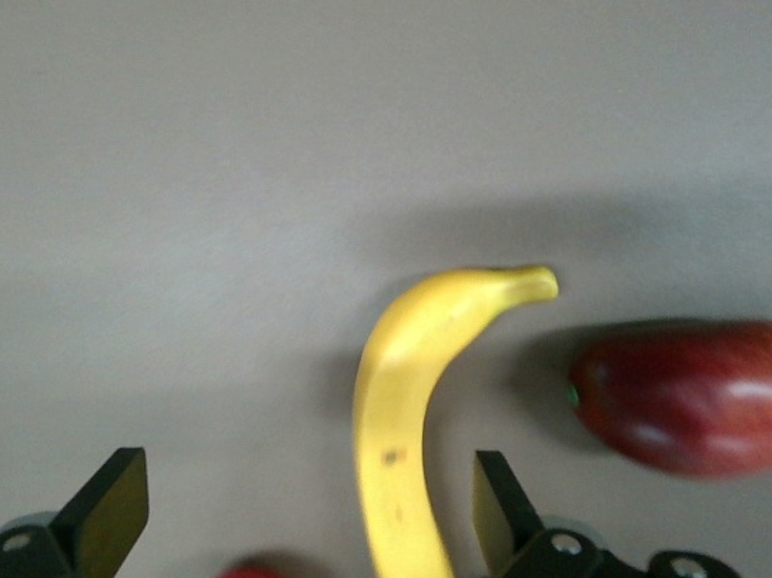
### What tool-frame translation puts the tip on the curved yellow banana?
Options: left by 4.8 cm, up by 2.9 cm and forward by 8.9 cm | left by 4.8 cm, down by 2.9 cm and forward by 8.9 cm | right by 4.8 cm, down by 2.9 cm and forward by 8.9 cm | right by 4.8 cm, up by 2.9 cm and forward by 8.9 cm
right by 4.8 cm, up by 2.9 cm and forward by 8.9 cm

